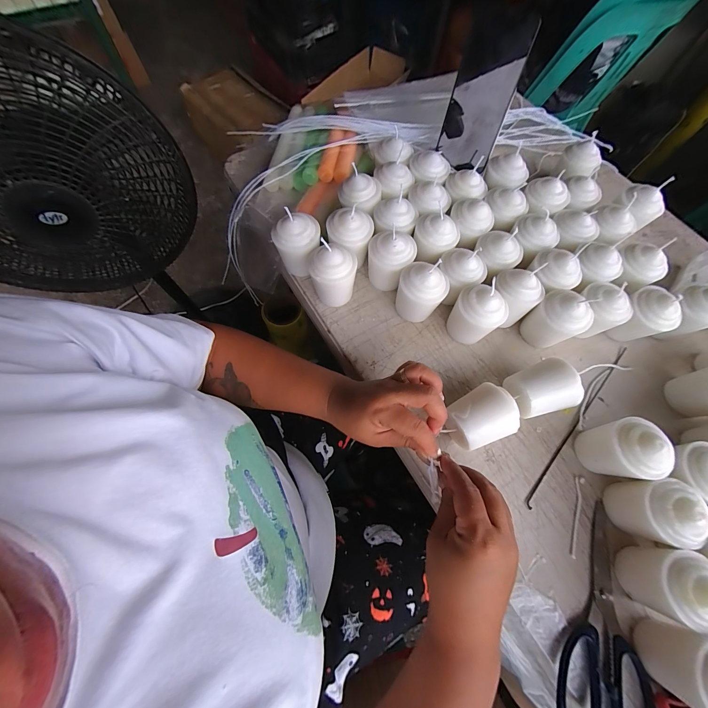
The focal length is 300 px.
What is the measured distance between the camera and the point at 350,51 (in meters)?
1.247

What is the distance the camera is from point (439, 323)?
396 mm

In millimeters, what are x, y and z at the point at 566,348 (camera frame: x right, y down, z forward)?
(279, -7, 396)

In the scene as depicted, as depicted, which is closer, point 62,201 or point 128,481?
point 128,481

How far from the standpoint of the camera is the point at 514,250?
14.53 inches

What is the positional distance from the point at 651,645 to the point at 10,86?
0.960 m

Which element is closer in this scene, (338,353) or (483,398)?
(483,398)

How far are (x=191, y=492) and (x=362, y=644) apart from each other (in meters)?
0.321

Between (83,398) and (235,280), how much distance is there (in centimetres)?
112.1

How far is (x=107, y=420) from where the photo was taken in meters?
0.185

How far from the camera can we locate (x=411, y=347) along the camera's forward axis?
0.380 metres

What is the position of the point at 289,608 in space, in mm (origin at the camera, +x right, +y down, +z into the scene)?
(-44, 176, 209)

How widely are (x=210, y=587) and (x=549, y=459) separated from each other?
13.49 inches

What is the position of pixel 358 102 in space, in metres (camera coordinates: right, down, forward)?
(0.008, -0.394, 0.473)

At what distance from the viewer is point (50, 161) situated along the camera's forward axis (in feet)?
1.433

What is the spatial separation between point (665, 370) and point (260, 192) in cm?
61.2

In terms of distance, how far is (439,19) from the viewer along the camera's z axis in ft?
3.458

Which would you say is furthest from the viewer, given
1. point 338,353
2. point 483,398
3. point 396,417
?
point 338,353

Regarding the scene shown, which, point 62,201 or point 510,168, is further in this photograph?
point 62,201

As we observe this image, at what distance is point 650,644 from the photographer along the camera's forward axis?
26.7 cm

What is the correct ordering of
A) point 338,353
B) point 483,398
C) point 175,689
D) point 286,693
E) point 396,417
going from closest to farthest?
1. point 175,689
2. point 286,693
3. point 396,417
4. point 483,398
5. point 338,353

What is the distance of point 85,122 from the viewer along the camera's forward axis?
42.6 cm

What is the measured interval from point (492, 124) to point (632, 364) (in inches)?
14.57
